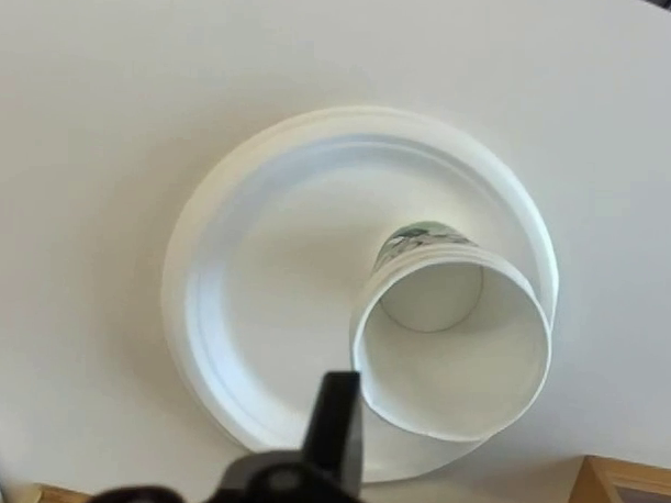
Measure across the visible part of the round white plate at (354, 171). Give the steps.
True size ≈ 22.2 cm
Edge pixels: (170, 343), (513, 174)
Apparent size = √((513 − 170)² + (343 − 174)²) = 382 px
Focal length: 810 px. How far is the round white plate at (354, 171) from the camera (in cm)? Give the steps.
Distance = focal length × true size ÷ apparent size = 810 × 22.2 ÷ 382 = 47.1 cm
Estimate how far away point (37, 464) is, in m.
0.50
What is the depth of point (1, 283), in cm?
45.7
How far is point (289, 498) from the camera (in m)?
0.11
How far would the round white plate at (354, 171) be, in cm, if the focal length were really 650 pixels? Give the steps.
Distance = focal length × true size ÷ apparent size = 650 × 22.2 ÷ 382 = 37.8 cm
